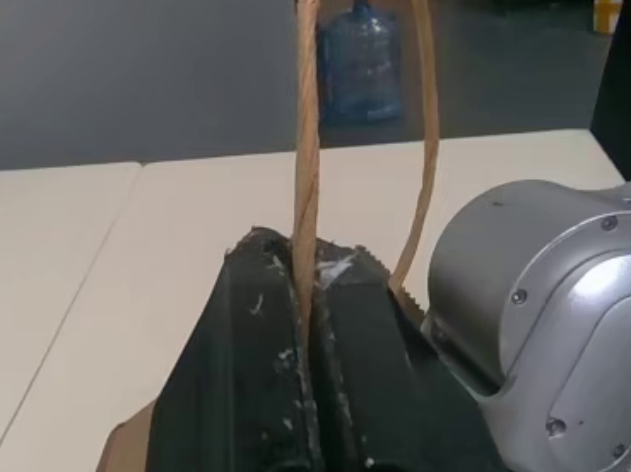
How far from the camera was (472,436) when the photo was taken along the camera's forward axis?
0.207 feet

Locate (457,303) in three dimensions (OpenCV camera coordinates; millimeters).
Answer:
(40, 19, 202)

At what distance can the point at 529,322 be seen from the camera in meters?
0.182

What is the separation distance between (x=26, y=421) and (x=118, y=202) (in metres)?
0.239

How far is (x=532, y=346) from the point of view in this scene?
0.182 metres

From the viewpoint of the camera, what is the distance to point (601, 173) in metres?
0.550

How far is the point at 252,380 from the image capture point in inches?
2.56

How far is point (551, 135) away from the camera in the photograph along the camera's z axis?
615 millimetres

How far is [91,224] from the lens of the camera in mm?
542

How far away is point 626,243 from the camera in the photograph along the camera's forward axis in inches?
7.07

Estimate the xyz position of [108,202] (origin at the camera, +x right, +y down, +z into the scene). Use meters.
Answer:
(-0.178, -0.028, 0.570)

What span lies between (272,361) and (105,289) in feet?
1.402

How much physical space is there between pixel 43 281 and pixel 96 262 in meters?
0.041

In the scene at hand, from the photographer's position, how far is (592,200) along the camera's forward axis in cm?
19.2

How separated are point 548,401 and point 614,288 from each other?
0.108ft

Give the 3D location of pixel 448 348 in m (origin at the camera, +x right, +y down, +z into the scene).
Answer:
(0.039, 0.034, 0.212)
